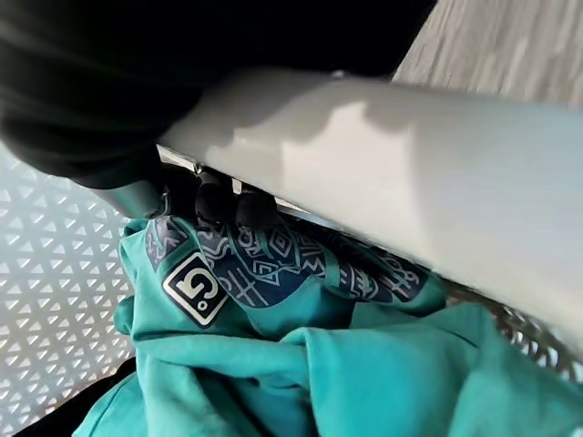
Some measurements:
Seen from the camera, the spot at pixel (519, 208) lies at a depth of 4.9 centimetres.
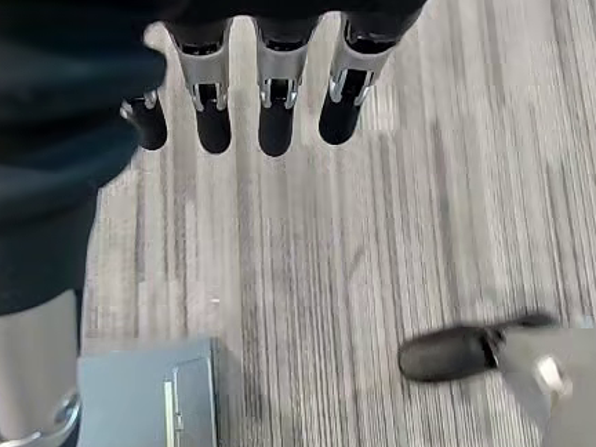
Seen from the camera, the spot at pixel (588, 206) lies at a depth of 57.8 centimetres.
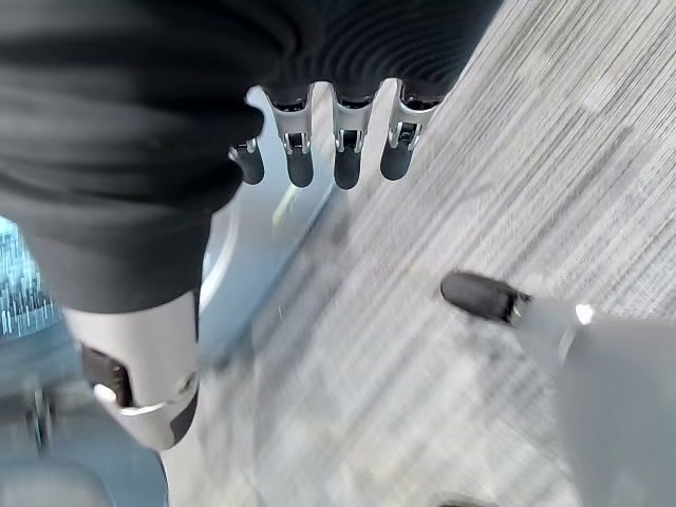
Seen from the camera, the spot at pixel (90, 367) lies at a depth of 6.7 centimetres.
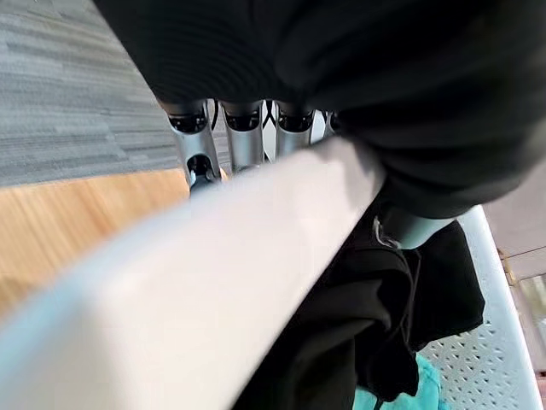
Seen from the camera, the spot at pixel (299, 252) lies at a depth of 6.3 centimetres.
